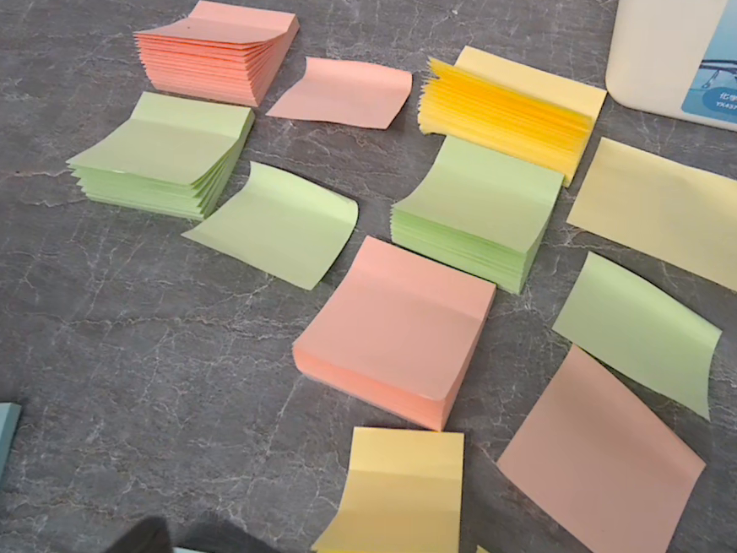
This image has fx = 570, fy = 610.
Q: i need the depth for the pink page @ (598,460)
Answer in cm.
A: 26.6
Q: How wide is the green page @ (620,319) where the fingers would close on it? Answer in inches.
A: 1.9
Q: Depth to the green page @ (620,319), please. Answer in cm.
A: 30.2
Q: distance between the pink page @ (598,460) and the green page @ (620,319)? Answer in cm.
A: 6.9
